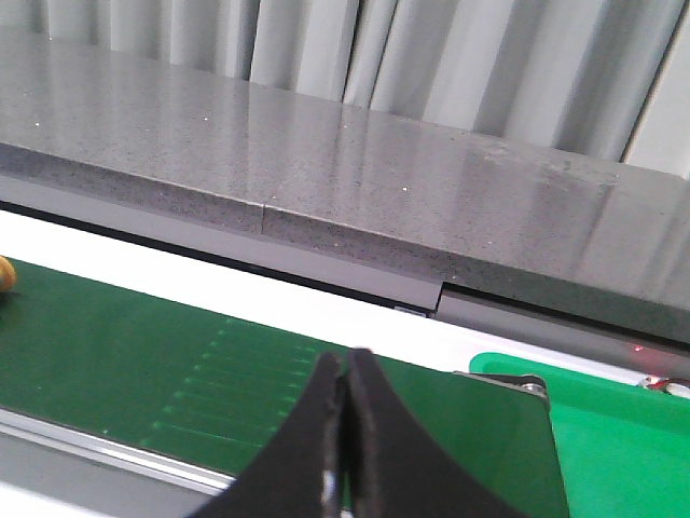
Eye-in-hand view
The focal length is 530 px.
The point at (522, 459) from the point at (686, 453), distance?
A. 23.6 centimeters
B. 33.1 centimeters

A

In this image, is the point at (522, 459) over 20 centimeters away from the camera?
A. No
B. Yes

B

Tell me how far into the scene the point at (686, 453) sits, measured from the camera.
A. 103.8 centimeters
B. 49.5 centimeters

B

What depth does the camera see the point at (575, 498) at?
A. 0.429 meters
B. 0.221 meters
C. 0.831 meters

A

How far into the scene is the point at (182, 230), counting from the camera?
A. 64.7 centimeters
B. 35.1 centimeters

A

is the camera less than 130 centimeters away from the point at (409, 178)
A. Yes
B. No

A

